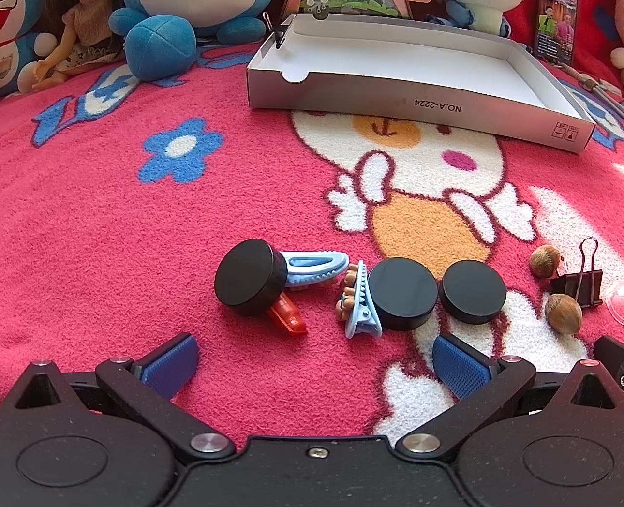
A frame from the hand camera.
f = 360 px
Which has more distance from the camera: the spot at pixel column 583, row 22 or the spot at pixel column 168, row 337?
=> The spot at pixel column 583, row 22
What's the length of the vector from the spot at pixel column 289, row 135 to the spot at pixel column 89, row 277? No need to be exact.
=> About 17cm
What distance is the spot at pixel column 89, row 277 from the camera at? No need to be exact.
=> About 17cm
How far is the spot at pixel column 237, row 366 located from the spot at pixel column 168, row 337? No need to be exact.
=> About 4cm
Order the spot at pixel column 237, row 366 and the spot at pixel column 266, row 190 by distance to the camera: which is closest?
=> The spot at pixel column 237, row 366
